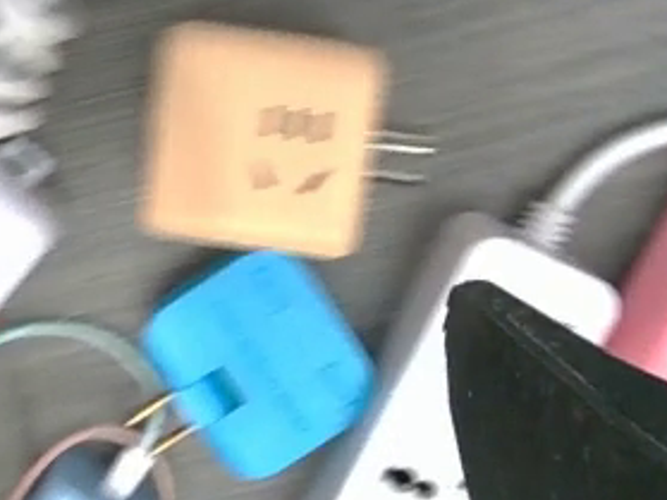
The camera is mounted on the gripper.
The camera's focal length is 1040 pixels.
Q: What's the depth of the tan adapter near column 259, row 139 in this frame? (in cm)
A: 26.9 cm
Q: What's the depth of the surface at column 627, row 175 in this frame? (in cm)
A: 34.0 cm
Q: What's the depth of the surface at column 398, row 10 in this frame? (in cm)
A: 32.1 cm
